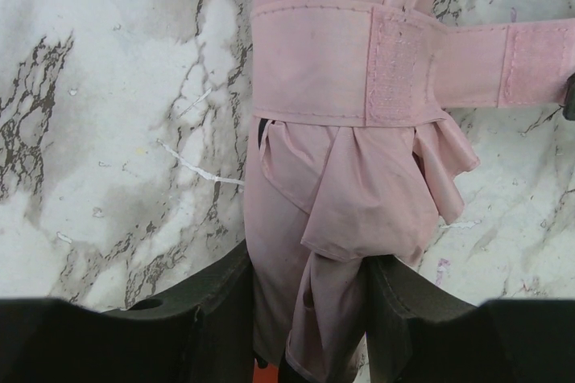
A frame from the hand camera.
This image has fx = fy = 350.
On which side of the gripper's jaws does the pink strap at pixel (362, 65) appear in the photo, left or right? Answer: right
In image coordinates, must the pale pink fabric umbrella at pixel (360, 151) move up or down to reach the pink strap at pixel (362, 65)? Answer: up
is the pale pink fabric umbrella at pixel (360, 151) on the right or left of the robot hand in this shot? Answer: right
